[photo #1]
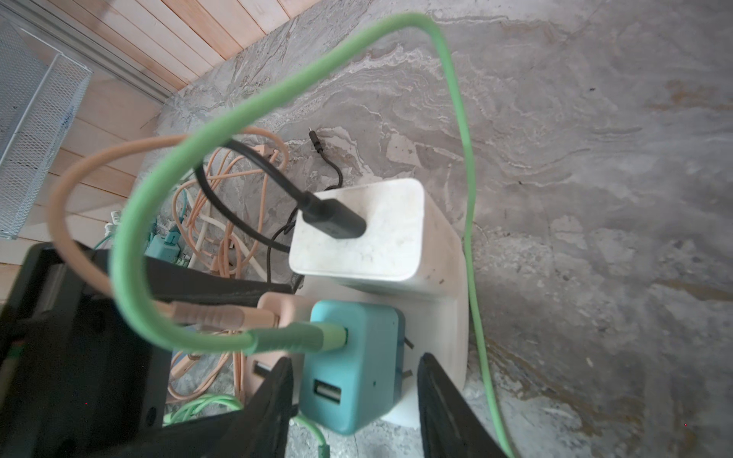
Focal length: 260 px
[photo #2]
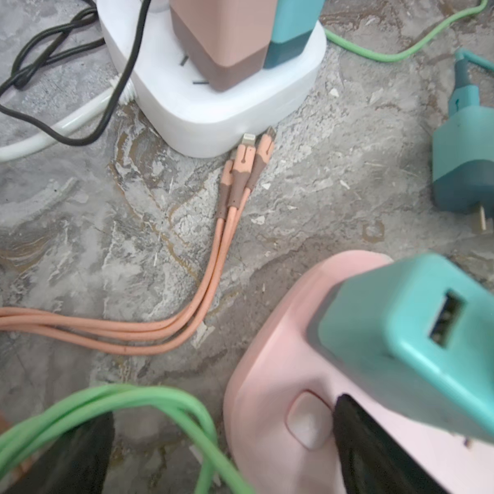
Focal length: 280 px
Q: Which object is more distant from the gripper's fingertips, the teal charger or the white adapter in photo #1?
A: the white adapter
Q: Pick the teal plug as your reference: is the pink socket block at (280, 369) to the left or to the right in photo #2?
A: left
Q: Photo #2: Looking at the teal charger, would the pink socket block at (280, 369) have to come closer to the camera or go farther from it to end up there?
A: closer
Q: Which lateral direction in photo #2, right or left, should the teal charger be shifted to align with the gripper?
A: left
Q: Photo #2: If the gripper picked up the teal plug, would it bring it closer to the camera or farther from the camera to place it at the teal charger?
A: closer
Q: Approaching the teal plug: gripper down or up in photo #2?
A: up
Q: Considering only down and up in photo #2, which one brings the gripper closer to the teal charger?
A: up
